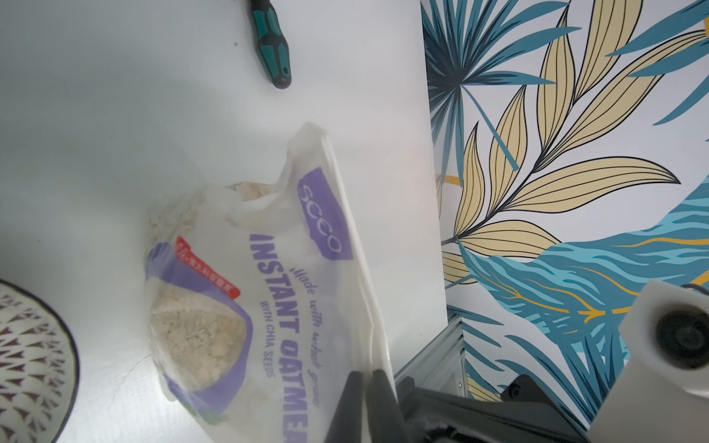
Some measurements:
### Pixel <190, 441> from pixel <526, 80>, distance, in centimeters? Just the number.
63.6

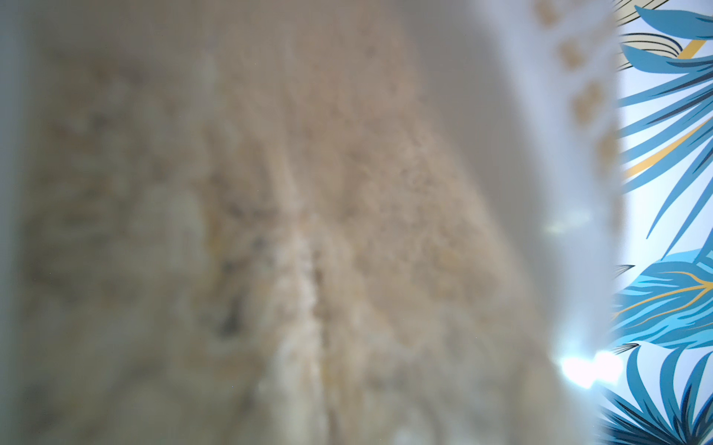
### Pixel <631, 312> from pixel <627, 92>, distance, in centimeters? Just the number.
39.5

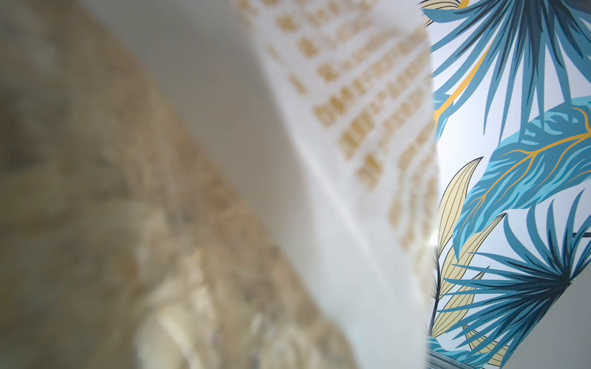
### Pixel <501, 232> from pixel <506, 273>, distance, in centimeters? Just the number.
11.2

